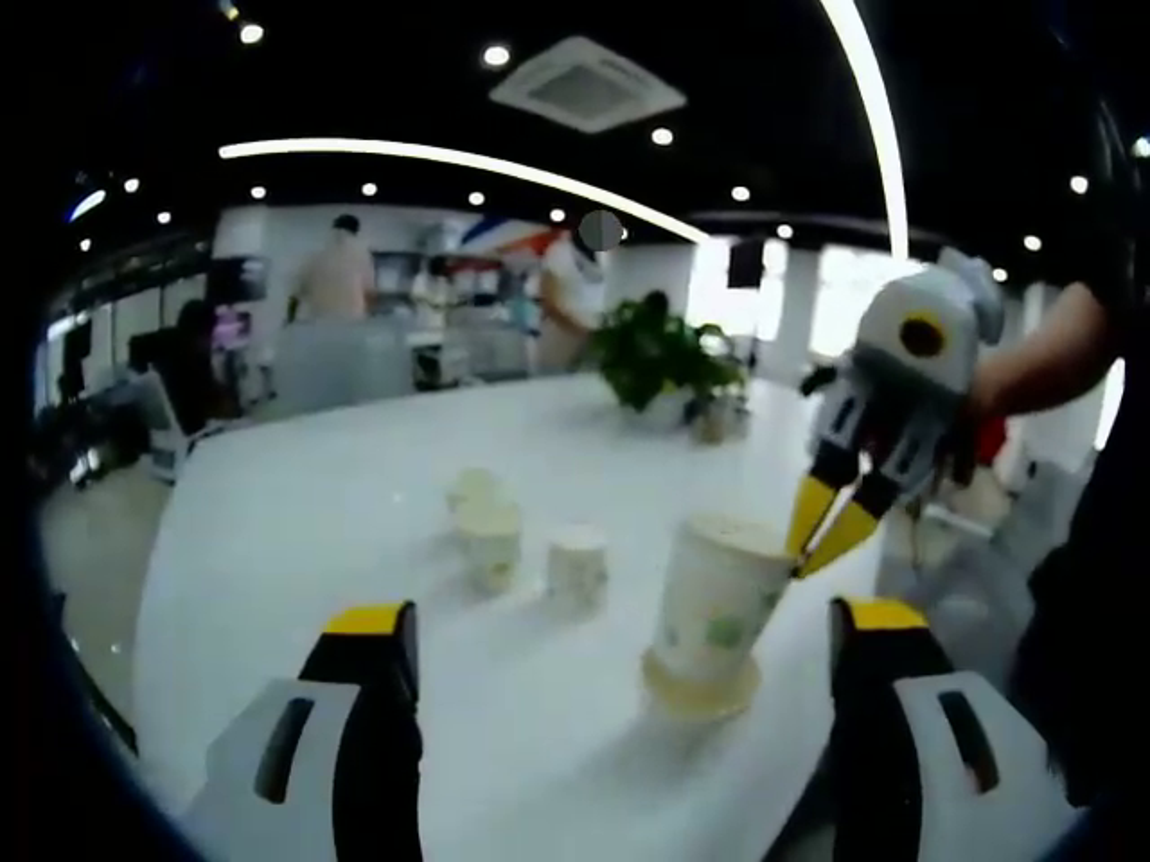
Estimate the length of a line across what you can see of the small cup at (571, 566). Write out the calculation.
Real span ≈ 5.2 cm
Edge pixels: (547, 566), (606, 566)
Span in pixels = 606 - 547 = 59 px
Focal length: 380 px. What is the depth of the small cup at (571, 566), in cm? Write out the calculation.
Depth = focal length · real span / span in pixels = 380 · 5.2 / 59 = 33.5 cm
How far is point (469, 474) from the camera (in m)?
0.425
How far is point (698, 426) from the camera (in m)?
0.897
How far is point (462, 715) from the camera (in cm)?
21.6
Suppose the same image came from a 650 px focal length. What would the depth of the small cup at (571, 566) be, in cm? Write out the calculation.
Depth = focal length · real span / span in pixels = 650 · 5.2 / 59 = 57.3 cm
